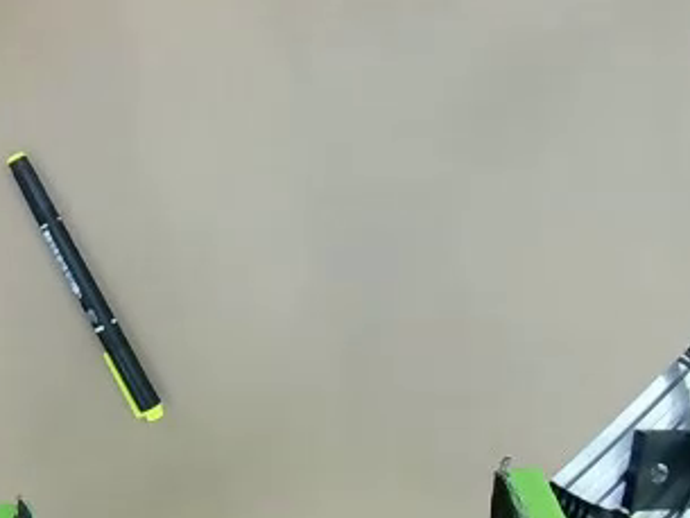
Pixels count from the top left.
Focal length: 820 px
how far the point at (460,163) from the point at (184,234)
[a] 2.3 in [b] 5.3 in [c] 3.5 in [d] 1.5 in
b
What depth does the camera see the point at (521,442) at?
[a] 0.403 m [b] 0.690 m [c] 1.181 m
a
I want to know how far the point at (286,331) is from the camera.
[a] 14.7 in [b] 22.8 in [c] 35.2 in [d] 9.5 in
a
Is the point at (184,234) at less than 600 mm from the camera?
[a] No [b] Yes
b
